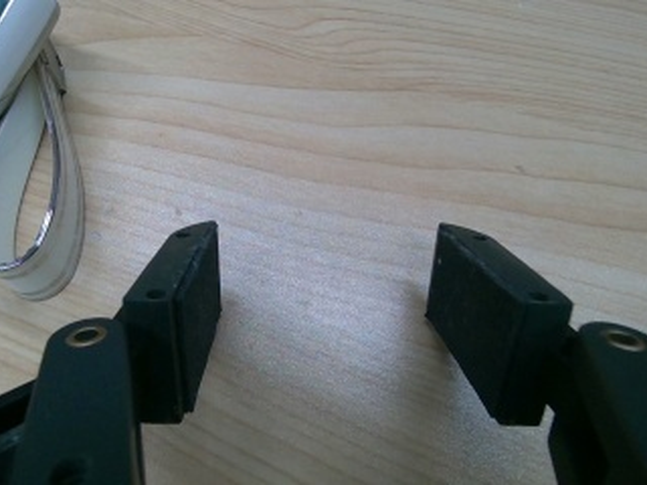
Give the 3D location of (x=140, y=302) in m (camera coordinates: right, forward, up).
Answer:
(-0.028, 0.064, -0.009)

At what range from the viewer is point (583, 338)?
0.07m

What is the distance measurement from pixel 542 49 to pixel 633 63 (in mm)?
32

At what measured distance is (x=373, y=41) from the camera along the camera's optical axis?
162 mm

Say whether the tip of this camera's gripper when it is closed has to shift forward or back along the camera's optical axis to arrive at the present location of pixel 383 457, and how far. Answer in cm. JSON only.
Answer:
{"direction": "back", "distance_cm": 1.8}

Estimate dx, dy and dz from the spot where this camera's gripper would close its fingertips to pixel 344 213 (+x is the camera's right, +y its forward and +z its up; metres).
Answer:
(0.006, 0.012, 0.015)

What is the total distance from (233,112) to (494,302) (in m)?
0.10

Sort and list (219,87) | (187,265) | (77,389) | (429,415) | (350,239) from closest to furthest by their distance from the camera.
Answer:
(77,389), (187,265), (429,415), (350,239), (219,87)

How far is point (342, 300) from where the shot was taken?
11.2 cm

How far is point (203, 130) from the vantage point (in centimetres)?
13.5

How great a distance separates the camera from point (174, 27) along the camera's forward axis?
159 millimetres

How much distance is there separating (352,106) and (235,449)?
10.7 centimetres

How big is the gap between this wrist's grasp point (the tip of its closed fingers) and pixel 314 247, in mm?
8

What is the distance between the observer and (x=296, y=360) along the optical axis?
10.3 cm

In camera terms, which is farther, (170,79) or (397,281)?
(170,79)

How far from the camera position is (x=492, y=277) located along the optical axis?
0.08 m

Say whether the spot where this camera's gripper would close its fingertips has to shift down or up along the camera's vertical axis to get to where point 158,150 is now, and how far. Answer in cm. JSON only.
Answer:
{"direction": "up", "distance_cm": 3.4}

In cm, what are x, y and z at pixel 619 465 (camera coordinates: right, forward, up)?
(3.3, 5.1, -2.5)

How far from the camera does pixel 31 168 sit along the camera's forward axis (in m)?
0.12

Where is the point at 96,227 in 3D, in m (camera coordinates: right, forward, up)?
(-0.062, 0.116, 0.004)

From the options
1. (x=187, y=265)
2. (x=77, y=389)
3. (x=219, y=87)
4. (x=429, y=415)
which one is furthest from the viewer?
(x=219, y=87)

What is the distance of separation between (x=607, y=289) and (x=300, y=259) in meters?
0.08

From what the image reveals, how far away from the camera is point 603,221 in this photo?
0.13 metres

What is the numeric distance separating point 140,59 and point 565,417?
0.16 m

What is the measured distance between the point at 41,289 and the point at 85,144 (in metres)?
0.05

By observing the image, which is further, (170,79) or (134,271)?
(170,79)

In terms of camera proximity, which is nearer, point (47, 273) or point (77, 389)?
point (77, 389)
